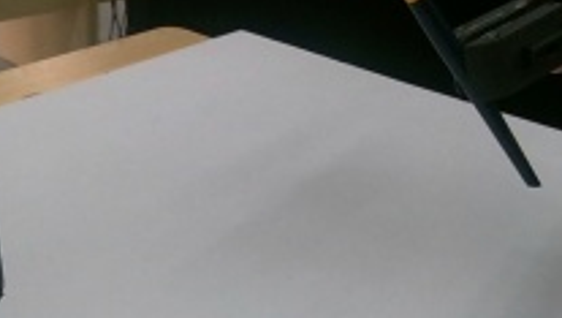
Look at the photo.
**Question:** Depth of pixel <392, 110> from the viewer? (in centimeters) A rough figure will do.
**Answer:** About 50 centimeters

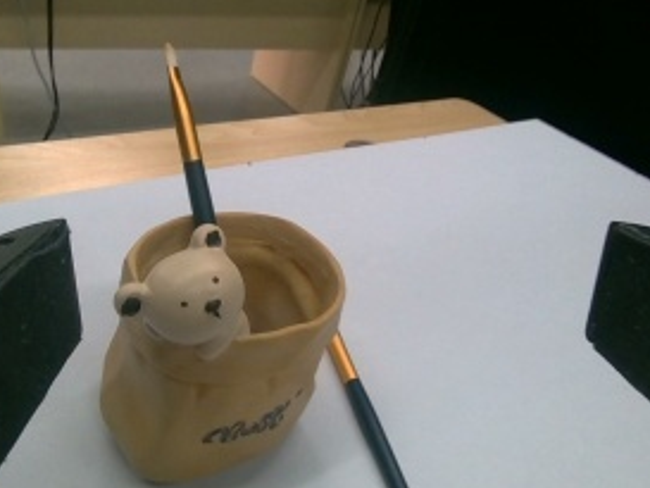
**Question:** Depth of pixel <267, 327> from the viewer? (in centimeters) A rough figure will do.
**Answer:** About 22 centimeters

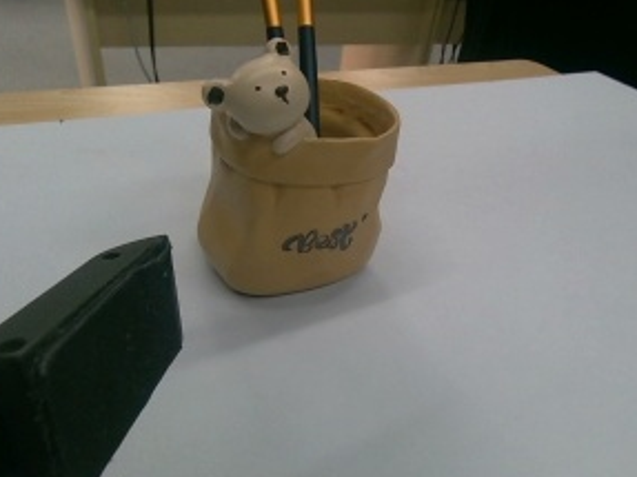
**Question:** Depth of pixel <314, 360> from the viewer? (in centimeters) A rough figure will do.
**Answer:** About 19 centimeters

